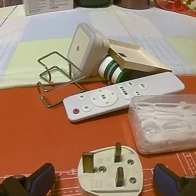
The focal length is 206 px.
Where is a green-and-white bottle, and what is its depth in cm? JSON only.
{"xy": [112, 72], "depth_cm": 24.8}
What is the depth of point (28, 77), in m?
0.267
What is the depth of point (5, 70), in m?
0.278
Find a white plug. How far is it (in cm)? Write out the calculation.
Pixel: (110, 175)
Edges: (78, 181), (142, 167)
Span in the image = sqrt((142 - 78)^2 + (181 - 167)^2) = 66 px
True span ≈ 5.0 cm
Distance from the camera = focal length * true span / span in the image = 206 * 5.0 / 66 = 15.6 cm
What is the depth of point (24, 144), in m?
0.190
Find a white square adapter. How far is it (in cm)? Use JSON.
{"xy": [85, 48], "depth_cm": 23.8}
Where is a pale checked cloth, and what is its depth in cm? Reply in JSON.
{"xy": [0, 47], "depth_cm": 33.0}
